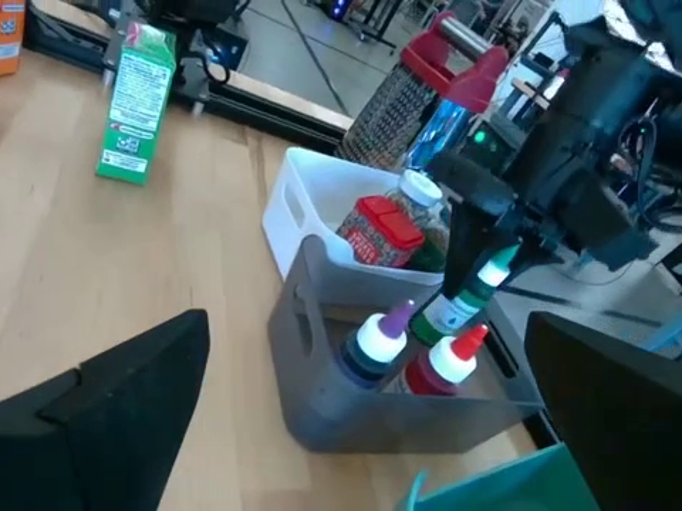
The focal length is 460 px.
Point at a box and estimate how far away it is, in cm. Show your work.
Position in the image: (147, 68)
Endpoints: (121, 178), (155, 29)
Size in pixels = √((155 − 121)² + (178 − 29)²) = 153 px
Actual size ≈ 13.1 cm
Distance from the camera = focal length × actual size ÷ size in pixels = 460 × 13.1 ÷ 153 = 39.4 cm
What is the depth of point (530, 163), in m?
0.320
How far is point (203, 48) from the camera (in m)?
0.589
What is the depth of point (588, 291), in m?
3.278
